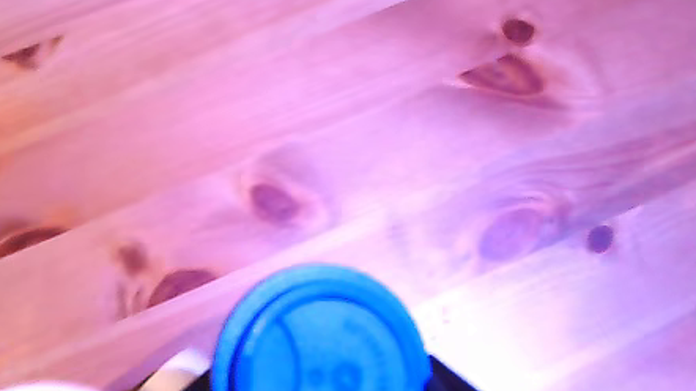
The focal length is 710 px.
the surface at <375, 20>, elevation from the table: 0 mm.
